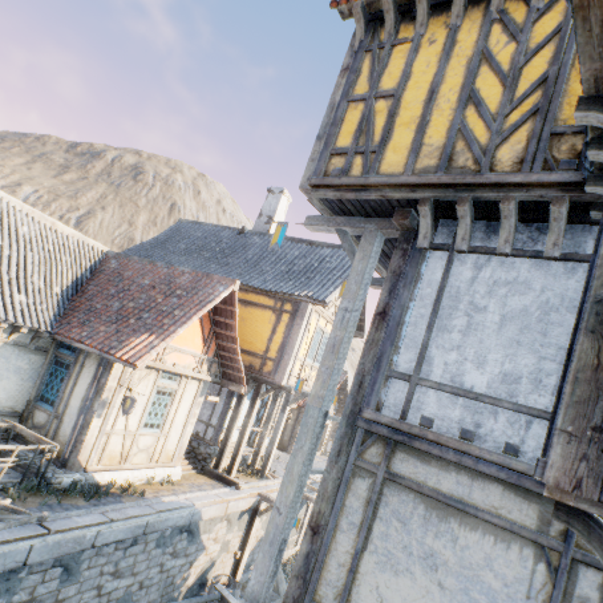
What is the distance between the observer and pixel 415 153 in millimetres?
5685

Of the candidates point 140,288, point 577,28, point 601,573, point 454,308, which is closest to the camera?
point 577,28

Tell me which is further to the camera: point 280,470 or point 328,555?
point 280,470

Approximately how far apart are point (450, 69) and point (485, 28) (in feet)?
2.01

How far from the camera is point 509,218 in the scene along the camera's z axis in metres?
5.01

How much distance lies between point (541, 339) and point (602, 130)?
6.91 ft

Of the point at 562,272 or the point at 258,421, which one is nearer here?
the point at 562,272

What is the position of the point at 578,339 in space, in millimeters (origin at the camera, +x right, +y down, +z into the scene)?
(1631, 228, 2463)

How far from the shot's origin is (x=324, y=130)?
270 inches

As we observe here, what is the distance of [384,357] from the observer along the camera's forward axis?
5.53 m

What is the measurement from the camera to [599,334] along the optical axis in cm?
241

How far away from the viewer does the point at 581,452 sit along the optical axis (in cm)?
225

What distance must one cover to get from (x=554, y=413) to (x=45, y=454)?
10.4 m

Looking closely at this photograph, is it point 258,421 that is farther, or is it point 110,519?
point 258,421

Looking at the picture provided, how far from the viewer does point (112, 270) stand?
13770 millimetres

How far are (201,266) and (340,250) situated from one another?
5.64 meters

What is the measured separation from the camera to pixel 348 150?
6353 millimetres

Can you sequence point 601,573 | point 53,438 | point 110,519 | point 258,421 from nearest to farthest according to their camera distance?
point 601,573 < point 110,519 < point 53,438 < point 258,421

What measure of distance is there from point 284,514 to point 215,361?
8.58m

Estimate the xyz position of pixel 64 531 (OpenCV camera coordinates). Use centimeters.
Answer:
(-449, 438, 782)

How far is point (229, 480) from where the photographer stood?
14.6 m

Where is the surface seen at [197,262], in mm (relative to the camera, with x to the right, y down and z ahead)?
(-4258, -1548, 17667)

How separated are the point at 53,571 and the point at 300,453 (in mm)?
5854
